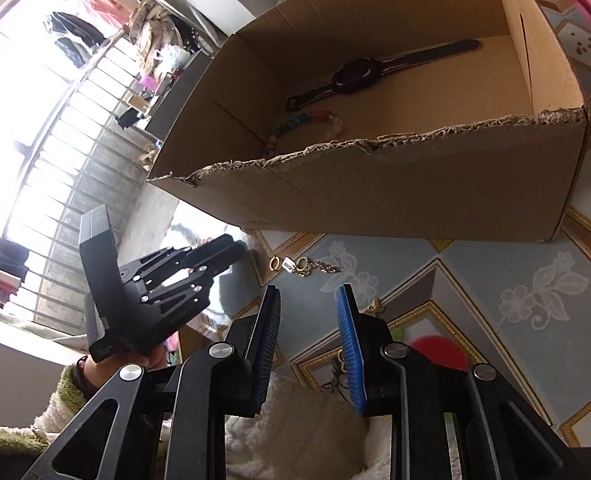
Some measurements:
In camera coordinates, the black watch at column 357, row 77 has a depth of 27.0 cm.
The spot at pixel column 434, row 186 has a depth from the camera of 11.7 cm.
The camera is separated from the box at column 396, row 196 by 13.8 cm.
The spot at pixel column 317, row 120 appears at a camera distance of 30.1 cm.
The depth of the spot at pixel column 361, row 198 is 15.2 cm.
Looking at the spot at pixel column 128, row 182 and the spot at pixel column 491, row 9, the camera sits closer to the spot at pixel column 491, row 9.
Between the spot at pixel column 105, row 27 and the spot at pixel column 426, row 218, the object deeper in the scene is the spot at pixel column 105, row 27.
